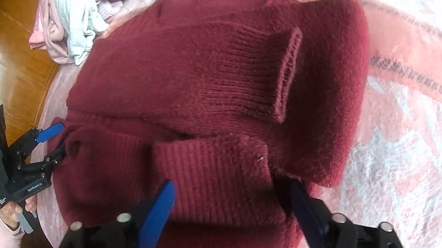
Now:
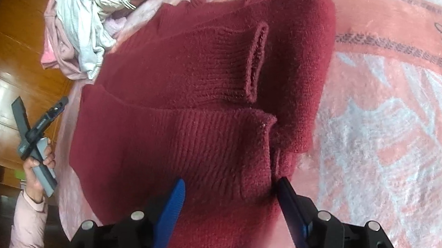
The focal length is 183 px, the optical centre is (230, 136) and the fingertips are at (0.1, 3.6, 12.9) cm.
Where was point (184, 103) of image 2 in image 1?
[191, 110]
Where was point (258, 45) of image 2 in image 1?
[291, 54]
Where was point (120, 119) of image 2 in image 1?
[106, 119]
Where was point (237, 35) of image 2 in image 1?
[262, 37]
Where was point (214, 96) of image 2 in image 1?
[231, 107]
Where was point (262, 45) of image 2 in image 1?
[294, 55]
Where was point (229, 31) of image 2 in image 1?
[251, 30]
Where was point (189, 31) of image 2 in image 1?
[199, 23]
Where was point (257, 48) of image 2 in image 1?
[290, 57]
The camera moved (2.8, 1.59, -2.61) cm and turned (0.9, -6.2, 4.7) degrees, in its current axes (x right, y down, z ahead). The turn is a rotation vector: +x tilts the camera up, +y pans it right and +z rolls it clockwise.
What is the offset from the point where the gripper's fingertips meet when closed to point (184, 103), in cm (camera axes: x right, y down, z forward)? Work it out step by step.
Match in image 1: (191, 110)
Lens distortion: small
Corrected for the turn = (191, 110) rotated by (-0.9, 6.2, -4.7) degrees = (210, 116)
Disparity in x = 210 - 184 = 26 px
Pixels from centre = 210 - 230 = -20 px
Depth = (focal length * move right - pixels from centre * move ahead) / disparity = (183 * 2.8 - (-20) * (-2.61)) / 26 = (512.4 - 52.2) / 26 = 460.2 / 26 = 17.7 cm
Right of the camera ≈ -4.6 cm
Down from the camera ≈ -3.3 cm
From the fingertips = (right, down, depth) - fingertips = (-4.6, -3.3, 17.7) - (0.1, 3.6, 12.9) = (-4.7, -6.9, 4.8) cm
Is that point where the fingertips would close? no
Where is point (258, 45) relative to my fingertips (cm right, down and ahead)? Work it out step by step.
Match in image 1: (291, 54)
Lens distortion: large, but it has little effect on this depth
Corrected for the turn = (291, 54) rotated by (-0.9, 6.2, -4.7) degrees = (306, 48)
Disparity in x = 306 - 258 = 48 px
Pixels from centre = 306 - 230 = 76 px
Depth = (focal length * move right - pixels from centre * move ahead) / disparity = (183 * 2.8 - 76 * (-2.61)) / 48 = (512.4 - (-198.36)) / 48 = 710.76 / 48 = 14.8 cm
Right of the camera ≈ 2.5 cm
Down from the camera ≈ -8.1 cm
From the fingertips = (right, down, depth) - fingertips = (2.5, -8.1, 14.8) - (0.1, 3.6, 12.9) = (2.4, -11.7, 1.9) cm
Is that point where the fingertips would close? no
